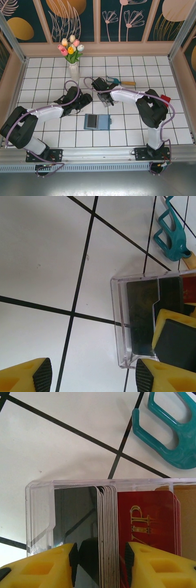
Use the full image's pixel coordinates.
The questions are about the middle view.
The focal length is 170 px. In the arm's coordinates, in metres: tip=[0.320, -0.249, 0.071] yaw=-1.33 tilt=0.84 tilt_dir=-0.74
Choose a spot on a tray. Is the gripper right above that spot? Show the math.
Tray: at (120, 323)
Where the gripper would land: (40, 343)
Gap right in the image ≈ 0.100 m
Gap up in the image ≈ 0.005 m
Image right, in the arm's axes = (cos(yaw), sin(yaw)) = (cos(-1.33), sin(-1.33)) = (0.238, -0.971)
Image up, in the arm's axes = (-sin(yaw), cos(yaw)) = (0.971, 0.238)
Move = gap right × image right + gap up × image up = 0.100 × (0.238, -0.971) + 0.005 × (0.971, 0.238) = (0.029, -0.096) m
Target = tip + move = (0.320, -0.249) + (0.029, -0.096) = (0.349, -0.345) m
Length of the move = √(0.029² + (-0.096)²) = 0.100 m
Lined up (within 0.02 m)? 0.100 ≥ 0.02, so no
